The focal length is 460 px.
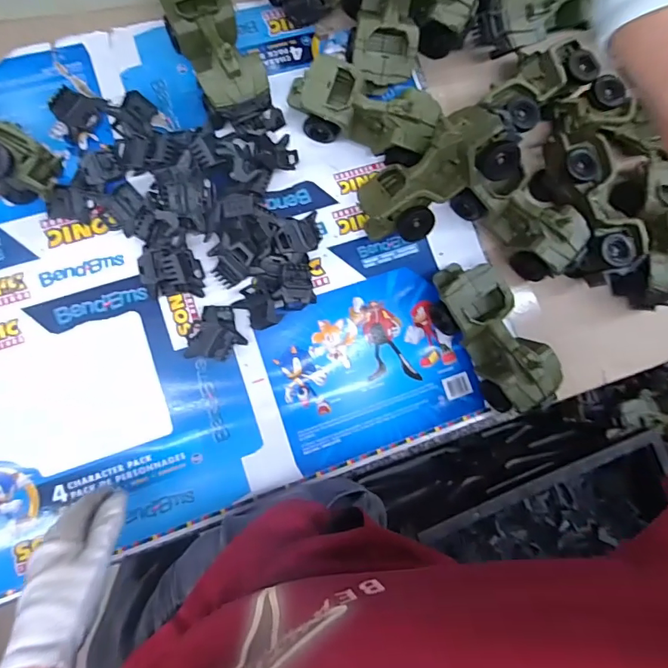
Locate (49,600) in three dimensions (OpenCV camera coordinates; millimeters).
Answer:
(-226, 210, 361)

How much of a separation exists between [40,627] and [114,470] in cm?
18.5

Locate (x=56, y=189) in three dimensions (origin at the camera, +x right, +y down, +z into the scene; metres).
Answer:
(-0.331, -0.173, 0.505)

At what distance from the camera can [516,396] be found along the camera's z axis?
0.559 m

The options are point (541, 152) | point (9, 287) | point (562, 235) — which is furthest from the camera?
point (541, 152)

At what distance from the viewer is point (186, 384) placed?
540 millimetres

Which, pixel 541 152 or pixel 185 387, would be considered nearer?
pixel 185 387

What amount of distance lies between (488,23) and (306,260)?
0.383 metres

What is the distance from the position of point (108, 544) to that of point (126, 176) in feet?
1.316

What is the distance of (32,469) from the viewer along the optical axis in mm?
496

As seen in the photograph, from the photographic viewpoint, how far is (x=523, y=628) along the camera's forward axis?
214mm

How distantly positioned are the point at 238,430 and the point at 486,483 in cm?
40.6

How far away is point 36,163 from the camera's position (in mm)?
461

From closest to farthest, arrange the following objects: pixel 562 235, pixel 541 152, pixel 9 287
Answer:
pixel 9 287 → pixel 562 235 → pixel 541 152

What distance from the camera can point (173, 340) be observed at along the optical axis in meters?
0.539

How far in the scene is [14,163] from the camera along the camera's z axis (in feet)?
1.477

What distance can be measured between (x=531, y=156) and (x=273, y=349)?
44.1 centimetres

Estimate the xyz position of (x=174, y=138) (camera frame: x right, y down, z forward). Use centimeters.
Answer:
(-19.2, -23.5, 51.7)

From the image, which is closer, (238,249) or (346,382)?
(238,249)

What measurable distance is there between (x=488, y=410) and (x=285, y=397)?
0.263 m

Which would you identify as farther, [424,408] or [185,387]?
[424,408]

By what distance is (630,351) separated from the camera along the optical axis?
26.07 inches

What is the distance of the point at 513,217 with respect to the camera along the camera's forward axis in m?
0.598
